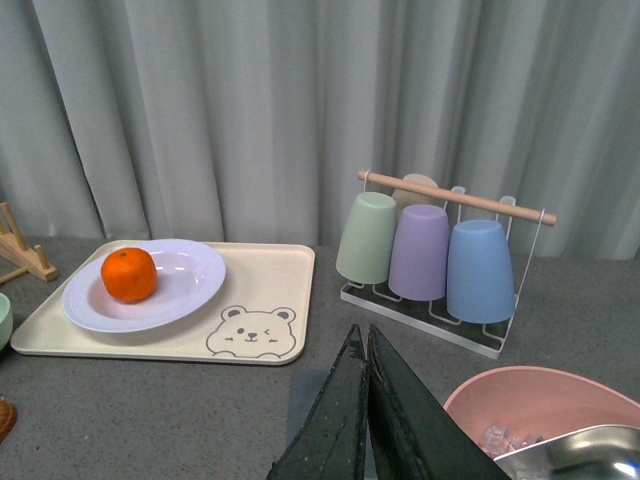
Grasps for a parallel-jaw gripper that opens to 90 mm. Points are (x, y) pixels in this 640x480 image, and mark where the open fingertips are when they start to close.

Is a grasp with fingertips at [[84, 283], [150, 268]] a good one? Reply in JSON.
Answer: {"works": false, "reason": "finger_hits_object"}

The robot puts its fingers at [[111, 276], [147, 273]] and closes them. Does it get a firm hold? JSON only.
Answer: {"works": false, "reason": "too_narrow"}

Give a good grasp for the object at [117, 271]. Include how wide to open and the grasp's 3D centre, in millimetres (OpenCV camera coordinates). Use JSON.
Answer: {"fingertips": [[98, 277], [160, 272]], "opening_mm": 88, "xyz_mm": [-280, 44, 580]}

